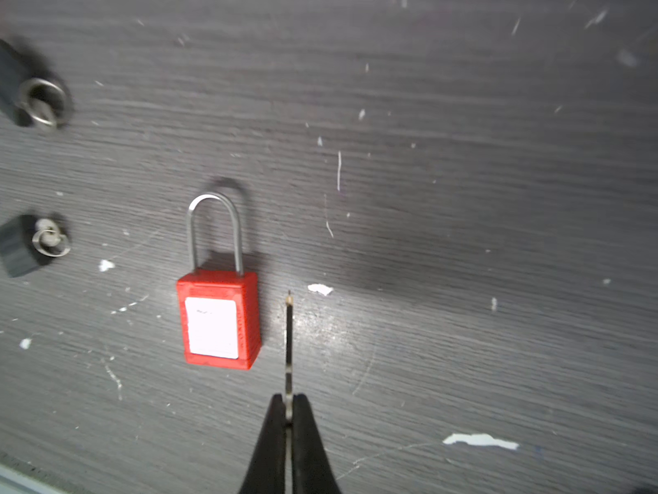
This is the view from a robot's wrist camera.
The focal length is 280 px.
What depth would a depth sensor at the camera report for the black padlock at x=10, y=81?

The depth is 12.5 cm.

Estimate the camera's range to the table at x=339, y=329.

That's 15.2 cm.

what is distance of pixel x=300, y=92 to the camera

Close to 12.9 cm.

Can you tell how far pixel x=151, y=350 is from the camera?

Close to 16.6 cm.

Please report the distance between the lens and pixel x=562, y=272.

About 13.8 cm.

